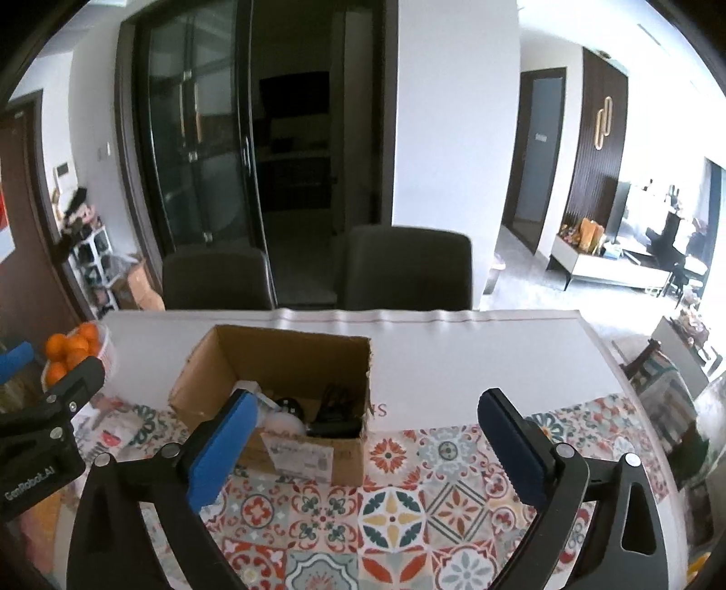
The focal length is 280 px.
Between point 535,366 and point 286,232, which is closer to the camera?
point 535,366

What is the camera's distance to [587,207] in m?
1.930

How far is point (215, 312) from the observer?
629mm

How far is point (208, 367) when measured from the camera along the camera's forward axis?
1.139 ft

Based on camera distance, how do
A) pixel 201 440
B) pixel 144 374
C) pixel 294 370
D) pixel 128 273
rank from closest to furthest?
pixel 201 440 → pixel 294 370 → pixel 144 374 → pixel 128 273

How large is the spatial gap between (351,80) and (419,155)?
0.566m

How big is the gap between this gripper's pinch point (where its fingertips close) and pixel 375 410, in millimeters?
330

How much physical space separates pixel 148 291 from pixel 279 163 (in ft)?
6.668

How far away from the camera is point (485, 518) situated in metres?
0.282

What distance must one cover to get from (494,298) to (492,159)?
1.109 metres

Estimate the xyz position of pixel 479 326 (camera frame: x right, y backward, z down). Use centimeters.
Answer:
(25.5, -60.0, 3.0)

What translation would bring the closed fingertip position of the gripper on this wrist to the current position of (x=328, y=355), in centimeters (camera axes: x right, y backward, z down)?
(-5.2, -24.2, 2.1)

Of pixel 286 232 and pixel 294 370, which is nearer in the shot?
pixel 294 370

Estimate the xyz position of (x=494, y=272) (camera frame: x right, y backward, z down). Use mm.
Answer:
(895, -1813, -286)

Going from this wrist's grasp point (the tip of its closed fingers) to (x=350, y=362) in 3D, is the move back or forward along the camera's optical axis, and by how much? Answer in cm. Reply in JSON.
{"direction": "forward", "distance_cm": 24.6}

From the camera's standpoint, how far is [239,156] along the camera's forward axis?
3.886ft

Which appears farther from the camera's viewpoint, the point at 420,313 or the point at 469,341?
the point at 420,313

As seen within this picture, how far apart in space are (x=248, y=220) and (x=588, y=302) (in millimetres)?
2756

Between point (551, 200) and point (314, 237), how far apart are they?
240.2 cm

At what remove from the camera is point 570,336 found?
1.849ft

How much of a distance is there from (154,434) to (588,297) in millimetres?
2982

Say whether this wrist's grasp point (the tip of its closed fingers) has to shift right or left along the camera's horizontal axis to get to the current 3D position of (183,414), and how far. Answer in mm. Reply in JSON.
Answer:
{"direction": "left", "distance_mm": 209}

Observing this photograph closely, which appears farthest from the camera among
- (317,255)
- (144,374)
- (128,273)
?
(317,255)

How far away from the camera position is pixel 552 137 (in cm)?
229.8

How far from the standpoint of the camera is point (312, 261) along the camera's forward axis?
2.226 m

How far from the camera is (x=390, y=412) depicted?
1.422 ft

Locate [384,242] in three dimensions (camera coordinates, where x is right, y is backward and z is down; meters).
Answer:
(0.047, -0.756, -0.195)
